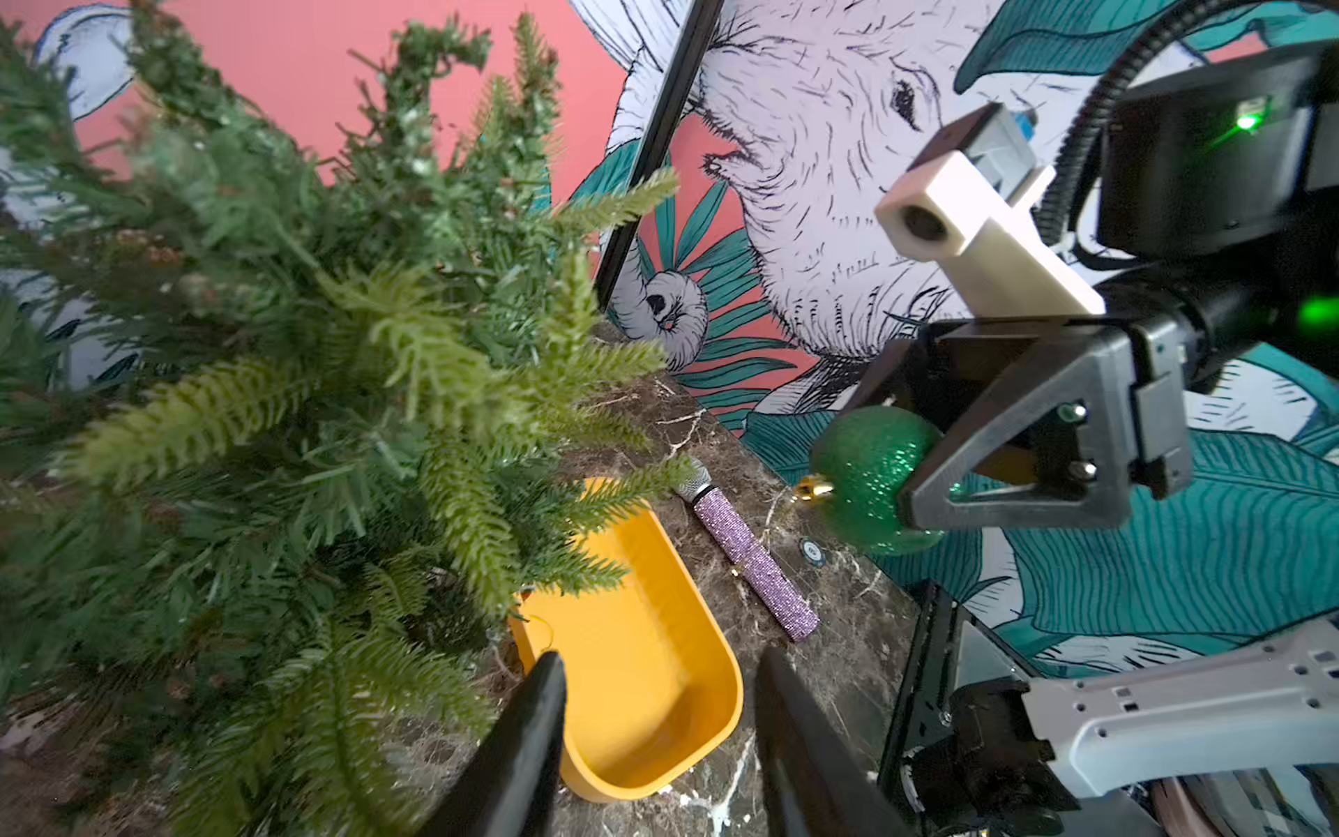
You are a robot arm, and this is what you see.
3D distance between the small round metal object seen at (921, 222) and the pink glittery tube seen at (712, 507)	0.442 metres
